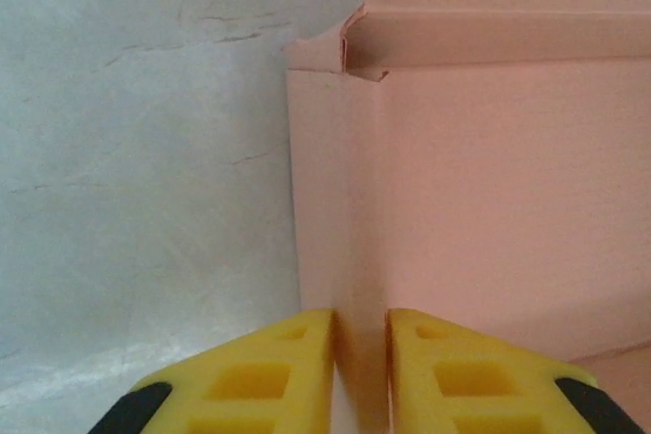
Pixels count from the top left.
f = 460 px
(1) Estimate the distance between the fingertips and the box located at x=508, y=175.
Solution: 6.4 centimetres.
